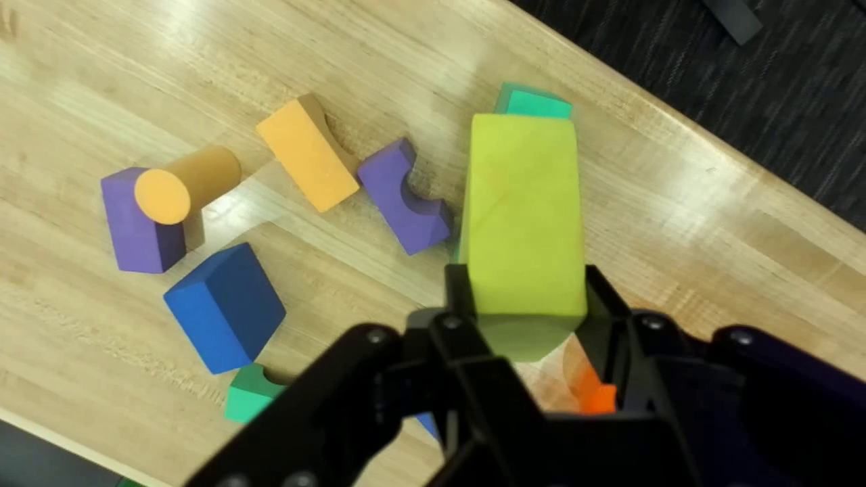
Cutting a strip off one side of this photo to lose the purple block at (419, 218) but keep the orange cylinder at (178, 187), which side should I cut, left or right?
right
Camera's view: is rightward or leftward the way to push the yellow block at (320, 164) so it ends up touching the orange cylinder at (178, 187)?
leftward
